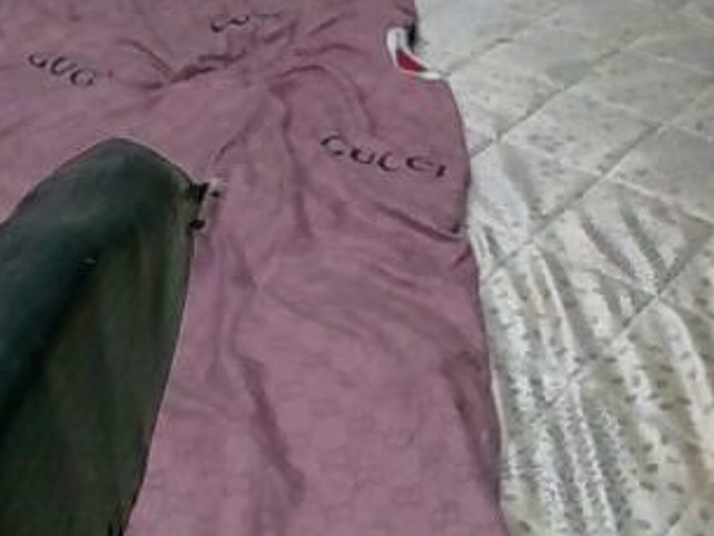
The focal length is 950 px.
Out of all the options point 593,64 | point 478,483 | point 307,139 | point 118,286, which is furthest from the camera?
point 593,64

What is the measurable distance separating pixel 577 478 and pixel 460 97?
1.295ft

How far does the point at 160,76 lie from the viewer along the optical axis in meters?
0.842

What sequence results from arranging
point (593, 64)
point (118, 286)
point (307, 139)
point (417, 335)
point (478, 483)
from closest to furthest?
point (118, 286)
point (478, 483)
point (417, 335)
point (307, 139)
point (593, 64)

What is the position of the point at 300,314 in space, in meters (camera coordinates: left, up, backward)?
(0.033, -0.027, -0.605)

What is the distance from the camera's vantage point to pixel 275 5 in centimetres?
92.6

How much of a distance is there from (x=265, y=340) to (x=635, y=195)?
0.302 m

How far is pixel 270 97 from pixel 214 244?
0.592ft

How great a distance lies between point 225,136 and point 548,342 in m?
0.316

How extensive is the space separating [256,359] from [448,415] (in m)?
0.124

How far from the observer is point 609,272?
25.47 inches

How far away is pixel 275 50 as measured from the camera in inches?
34.07

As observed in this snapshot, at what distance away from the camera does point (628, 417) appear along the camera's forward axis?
55.7 centimetres

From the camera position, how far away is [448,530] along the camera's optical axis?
0.478 meters

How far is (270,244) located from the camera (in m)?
0.664

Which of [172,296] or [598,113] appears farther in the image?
[598,113]

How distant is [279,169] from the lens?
0.727m

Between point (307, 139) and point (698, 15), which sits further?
point (698, 15)

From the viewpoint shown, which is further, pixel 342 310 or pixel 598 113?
pixel 598 113

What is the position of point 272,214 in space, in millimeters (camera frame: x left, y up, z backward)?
(59, 40, -688)

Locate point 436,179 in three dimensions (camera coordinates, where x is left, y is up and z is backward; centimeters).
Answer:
(-6.1, 6.8, -71.5)

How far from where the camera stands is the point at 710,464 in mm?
529

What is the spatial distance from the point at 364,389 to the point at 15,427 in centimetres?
49.0
